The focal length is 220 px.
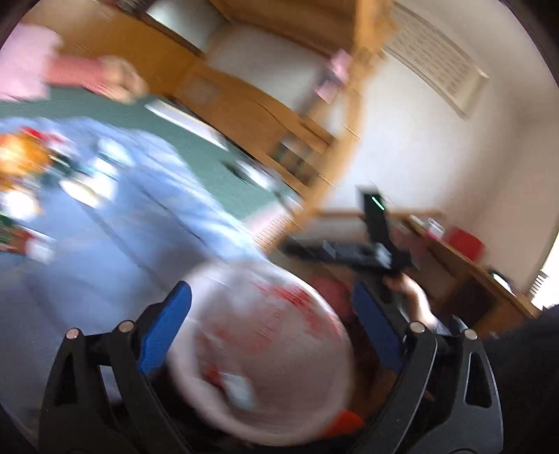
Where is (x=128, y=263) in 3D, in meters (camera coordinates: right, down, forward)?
(-0.206, 0.055, 0.257)

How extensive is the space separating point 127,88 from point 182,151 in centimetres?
61.8

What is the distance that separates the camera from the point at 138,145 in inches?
20.96

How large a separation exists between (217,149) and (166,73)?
981mm

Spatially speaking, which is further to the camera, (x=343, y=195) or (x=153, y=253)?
(x=343, y=195)

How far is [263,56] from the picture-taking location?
131.7 centimetres

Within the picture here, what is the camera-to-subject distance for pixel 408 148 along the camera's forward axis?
126.4cm

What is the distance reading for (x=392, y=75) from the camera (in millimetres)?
1128

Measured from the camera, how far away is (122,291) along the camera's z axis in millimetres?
219

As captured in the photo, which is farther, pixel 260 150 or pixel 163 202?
pixel 260 150

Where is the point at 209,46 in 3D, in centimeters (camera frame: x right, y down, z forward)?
(-54.2, -157.0, 134.8)

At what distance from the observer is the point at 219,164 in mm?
912

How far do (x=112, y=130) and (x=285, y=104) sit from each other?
1.22m

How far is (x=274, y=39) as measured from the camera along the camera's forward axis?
125.5 centimetres

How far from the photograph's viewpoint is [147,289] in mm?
251

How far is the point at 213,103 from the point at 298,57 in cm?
76.6

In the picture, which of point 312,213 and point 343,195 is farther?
point 343,195

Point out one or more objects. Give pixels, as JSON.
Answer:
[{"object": "bin", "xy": [310, 293]}]
